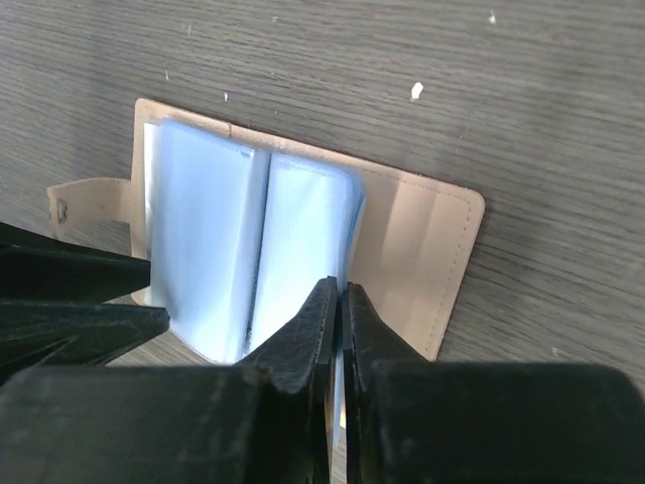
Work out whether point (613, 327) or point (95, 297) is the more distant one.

Point (95, 297).

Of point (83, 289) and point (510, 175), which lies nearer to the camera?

Point (510, 175).

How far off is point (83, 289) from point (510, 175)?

About 182 mm.

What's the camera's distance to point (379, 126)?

About 147 mm.

